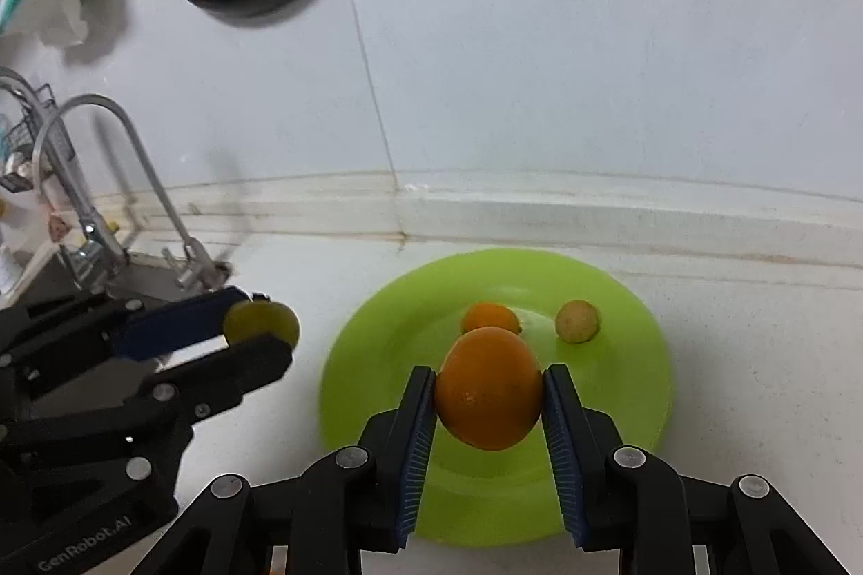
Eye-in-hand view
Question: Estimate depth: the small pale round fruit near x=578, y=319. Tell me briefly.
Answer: Approximately 262 mm.

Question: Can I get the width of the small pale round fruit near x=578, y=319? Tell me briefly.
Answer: About 29 mm across.

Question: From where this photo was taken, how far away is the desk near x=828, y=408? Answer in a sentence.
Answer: The desk near x=828, y=408 sits about 204 mm away.

